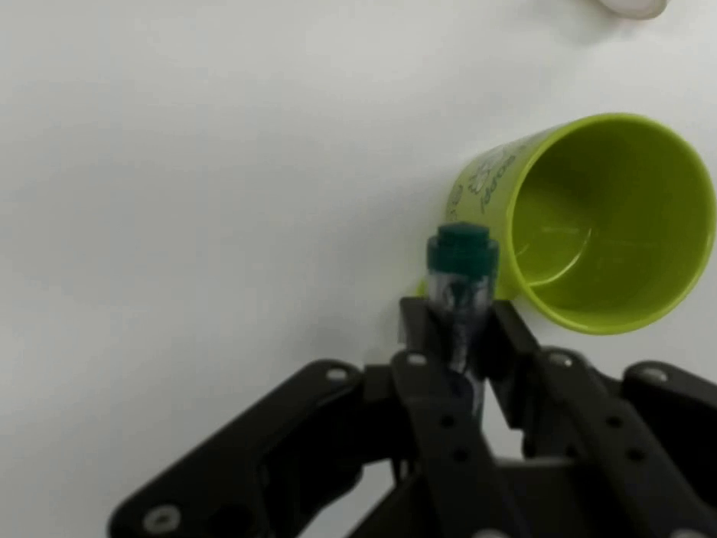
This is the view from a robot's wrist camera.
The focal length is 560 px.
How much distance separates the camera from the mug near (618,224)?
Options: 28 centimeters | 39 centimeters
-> 28 centimeters
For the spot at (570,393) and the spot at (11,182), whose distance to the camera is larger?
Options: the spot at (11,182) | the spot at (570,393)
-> the spot at (11,182)
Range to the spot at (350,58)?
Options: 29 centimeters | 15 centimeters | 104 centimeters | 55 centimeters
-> 29 centimeters
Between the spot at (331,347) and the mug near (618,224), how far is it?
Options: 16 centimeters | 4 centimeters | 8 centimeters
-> 16 centimeters
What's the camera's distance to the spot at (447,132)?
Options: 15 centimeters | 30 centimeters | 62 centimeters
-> 30 centimeters
